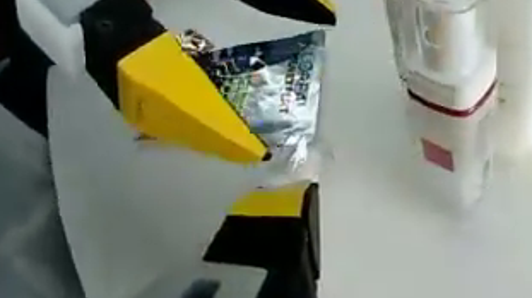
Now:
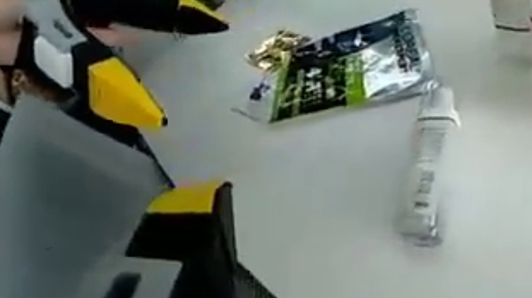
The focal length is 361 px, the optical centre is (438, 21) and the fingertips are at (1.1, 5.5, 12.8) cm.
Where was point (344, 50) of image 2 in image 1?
[236, 68]
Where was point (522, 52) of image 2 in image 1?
[416, 125]
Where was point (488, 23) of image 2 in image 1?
[393, 68]
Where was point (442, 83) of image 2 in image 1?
[319, 138]
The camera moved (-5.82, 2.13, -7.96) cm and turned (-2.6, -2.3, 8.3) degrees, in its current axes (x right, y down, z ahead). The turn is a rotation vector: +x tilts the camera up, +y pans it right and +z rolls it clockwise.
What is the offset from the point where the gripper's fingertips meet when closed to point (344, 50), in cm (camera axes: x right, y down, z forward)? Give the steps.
In image 1: (236, 68)
Lens distortion: too large to triangulate
Depth by eye ≈ 36.0 cm
Right of the camera ≈ -9.6 cm
Down from the camera ≈ 2.9 cm
Offset = (right, down, depth) − fingertips = (-9.6, 2.9, 36.0) − (1.1, 5.5, 12.8) = (-10.7, -2.6, 23.2) cm
Between the fingers? no
